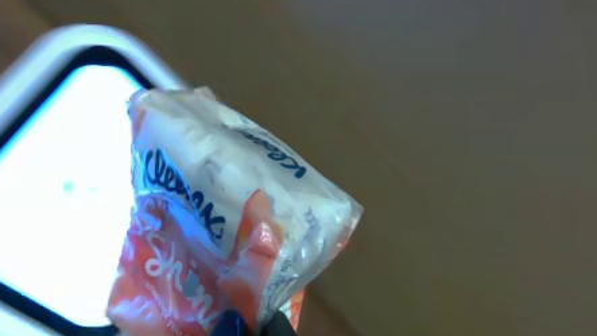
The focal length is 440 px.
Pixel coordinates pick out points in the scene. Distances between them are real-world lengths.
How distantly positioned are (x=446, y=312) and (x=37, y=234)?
25.4 cm

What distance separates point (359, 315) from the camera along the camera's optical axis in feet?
1.104

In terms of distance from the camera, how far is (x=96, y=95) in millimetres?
138

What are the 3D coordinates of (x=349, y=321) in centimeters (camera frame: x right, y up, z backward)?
(3.9, -12.0, -34.7)

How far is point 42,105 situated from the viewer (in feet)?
0.416

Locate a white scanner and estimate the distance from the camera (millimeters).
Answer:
[30, 246], 126 millimeters

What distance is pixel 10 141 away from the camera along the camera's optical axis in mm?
121

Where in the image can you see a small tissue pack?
[218, 232]

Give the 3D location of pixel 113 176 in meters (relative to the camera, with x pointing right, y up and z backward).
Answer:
(-0.062, -0.003, -0.142)

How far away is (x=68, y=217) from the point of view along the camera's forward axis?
0.435 ft

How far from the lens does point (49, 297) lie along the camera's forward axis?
13.0 cm

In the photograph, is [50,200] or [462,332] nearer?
[50,200]

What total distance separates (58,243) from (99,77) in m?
0.055

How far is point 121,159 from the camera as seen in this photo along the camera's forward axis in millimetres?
144

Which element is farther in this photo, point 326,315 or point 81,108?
point 326,315

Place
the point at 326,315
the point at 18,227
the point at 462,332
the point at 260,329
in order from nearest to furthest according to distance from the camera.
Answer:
the point at 260,329 < the point at 18,227 < the point at 462,332 < the point at 326,315

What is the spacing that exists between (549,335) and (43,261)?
278 mm

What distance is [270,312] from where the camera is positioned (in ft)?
0.284
